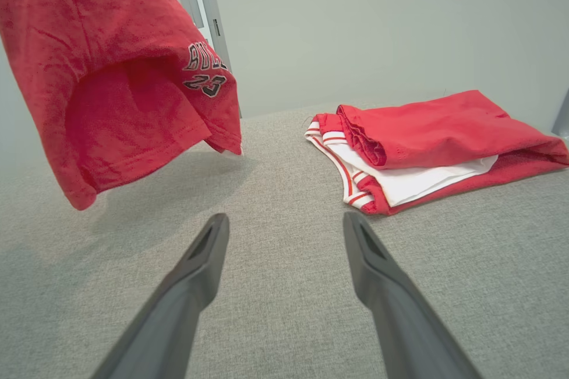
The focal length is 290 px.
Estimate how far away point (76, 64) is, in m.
0.20
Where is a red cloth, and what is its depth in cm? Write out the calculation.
Location: (126, 81)
Edges: (26, 102), (203, 39)
Size in pixels = sqrt((203 - 26)^2 + (102 - 39)^2) = 188 px
True size ≈ 14.4 cm
Depth = focal length * true size / size in pixels = 290 * 14.4 / 188 = 22.2 cm
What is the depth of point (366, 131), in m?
0.29
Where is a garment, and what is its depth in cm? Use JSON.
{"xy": [400, 186], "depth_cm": 24.8}
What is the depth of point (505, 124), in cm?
28.8
